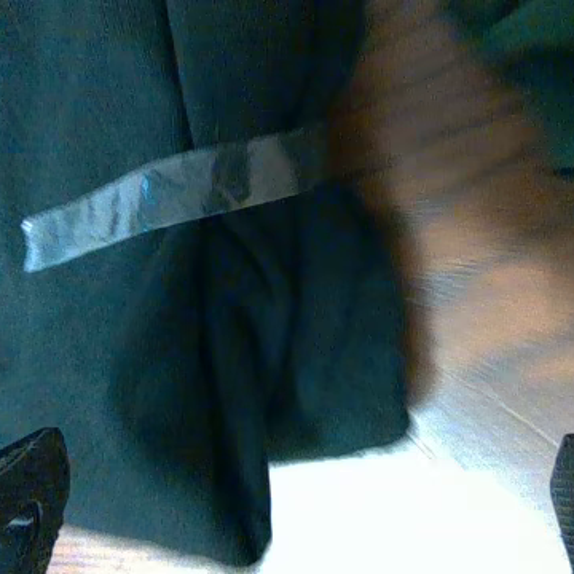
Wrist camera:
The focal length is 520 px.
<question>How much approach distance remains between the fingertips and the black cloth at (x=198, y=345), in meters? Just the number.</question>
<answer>0.046</answer>
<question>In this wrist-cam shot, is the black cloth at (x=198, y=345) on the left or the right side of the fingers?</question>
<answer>left</answer>
